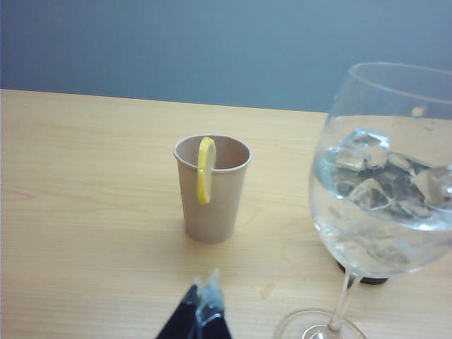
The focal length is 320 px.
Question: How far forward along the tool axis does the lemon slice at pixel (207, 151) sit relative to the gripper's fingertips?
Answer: About 165 millimeters along the axis.

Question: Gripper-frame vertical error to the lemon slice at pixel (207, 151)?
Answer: The gripper should go 31 millimeters down.

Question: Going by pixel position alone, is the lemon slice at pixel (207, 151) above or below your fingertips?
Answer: The lemon slice at pixel (207, 151) appears above the fingertips in the photo.

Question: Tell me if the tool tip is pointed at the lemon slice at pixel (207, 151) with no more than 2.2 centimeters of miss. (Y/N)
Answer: N

